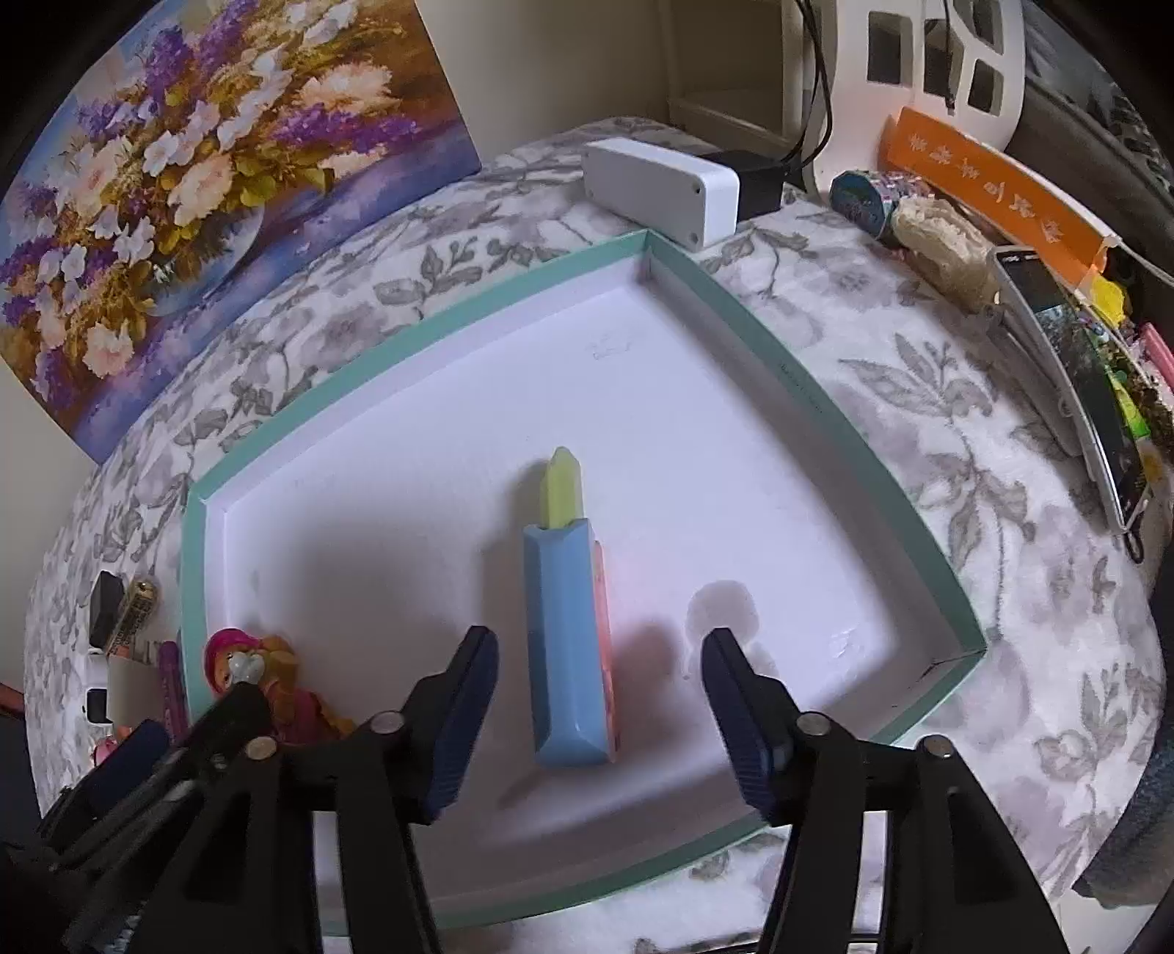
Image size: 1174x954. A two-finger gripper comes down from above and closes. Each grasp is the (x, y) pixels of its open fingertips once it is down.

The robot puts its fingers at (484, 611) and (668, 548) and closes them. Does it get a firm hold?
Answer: Yes

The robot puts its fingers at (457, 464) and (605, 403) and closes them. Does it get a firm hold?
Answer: No

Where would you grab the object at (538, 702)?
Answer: [[514, 607], [644, 591]]

